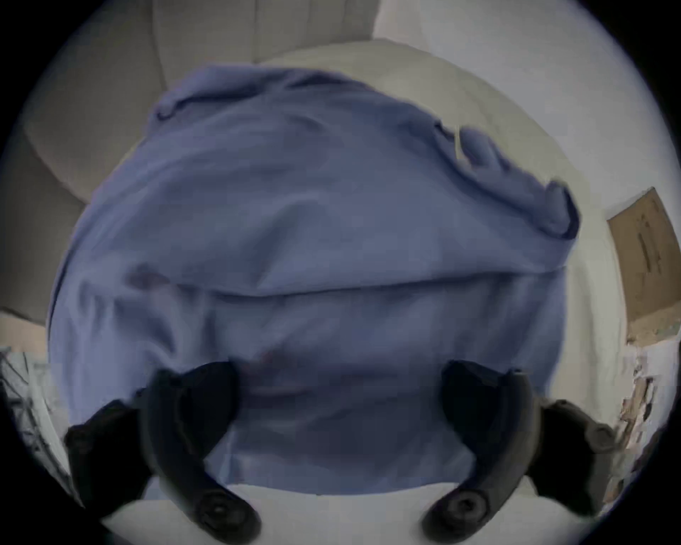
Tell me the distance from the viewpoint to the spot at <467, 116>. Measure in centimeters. Close to 16.2 centimeters.
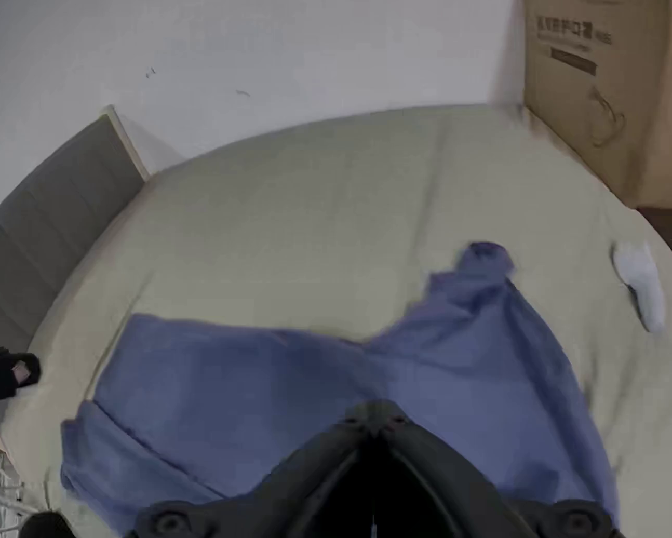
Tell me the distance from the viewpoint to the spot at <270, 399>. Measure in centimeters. Close to 28.6 centimeters.
